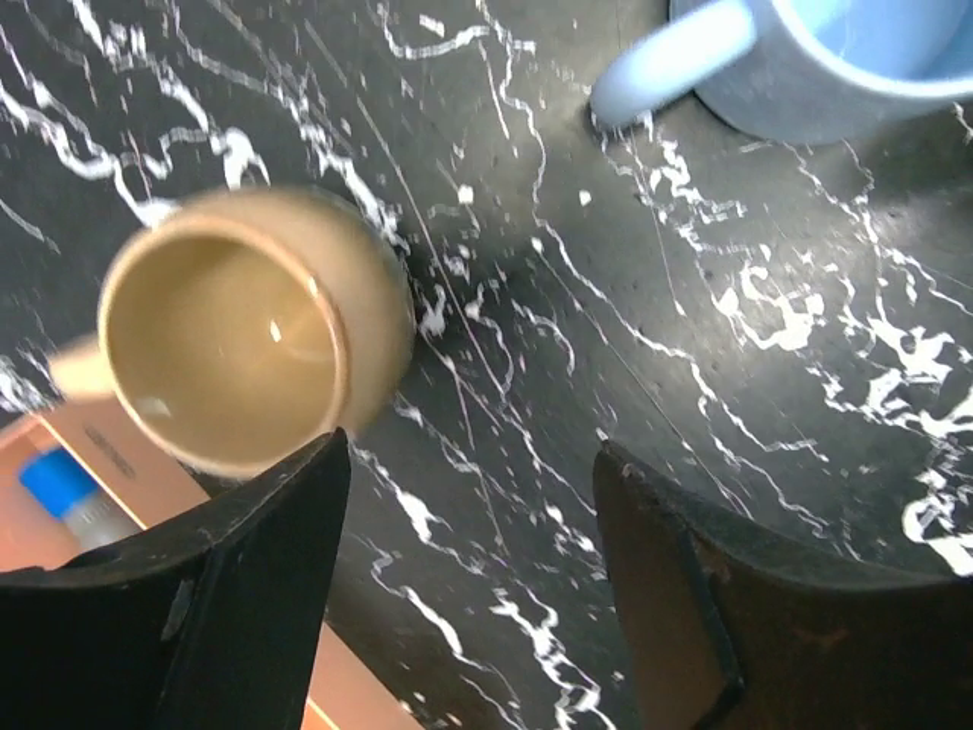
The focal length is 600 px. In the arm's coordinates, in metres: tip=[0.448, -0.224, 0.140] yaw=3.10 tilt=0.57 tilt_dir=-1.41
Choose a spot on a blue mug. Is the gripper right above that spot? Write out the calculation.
Blue mug: at (801, 72)
Going straight down, the gripper lands at: (507, 330)
Error right in the image ~ 0.080 m
Error up in the image ~ 0.090 m
Image right, in the arm's axes = (cos(yaw), sin(yaw)) = (cos(3.10), sin(3.10)) = (-0.999, 0.042)
Image up, in the arm's axes = (-sin(yaw), cos(yaw)) = (-0.042, -0.999)
Move = error right * image right + error up * image up = 0.080 * (-0.999, 0.042) + 0.090 * (-0.042, -0.999) = (-0.084, -0.087) m
Goal = tip + move = (0.448, -0.224) + (-0.084, -0.087) = (0.364, -0.311) m
Length of the move = sqrt((-0.084)**2 + (-0.087)**2) = 0.121 m
Lined up (within 0.02 m)? 0.121 >= 0.02, so no
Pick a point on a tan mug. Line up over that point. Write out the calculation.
Tan mug: at (259, 318)
Going straight down, the gripper lands at: (507, 330)
Error right in the image ~ -0.103 m
Error up in the image ~ 0.007 m
Image right, in the arm's axes = (cos(yaw), sin(yaw)) = (cos(3.10), sin(3.10)) = (-0.999, 0.042)
Image up, in the arm's axes = (-sin(yaw), cos(yaw)) = (-0.042, -0.999)
Move = error right * image right + error up * image up = -0.103 * (-0.999, 0.042) + 0.007 * (-0.042, -0.999) = (0.103, -0.011) m
Goal = tip + move = (0.448, -0.224) + (0.103, -0.011) = (0.551, -0.235) m
Length of the move = sqrt(0.103**2 + (-0.011)**2) = 0.104 m
Already lined up (within 0.02 m)? 0.104 >= 0.02, so no
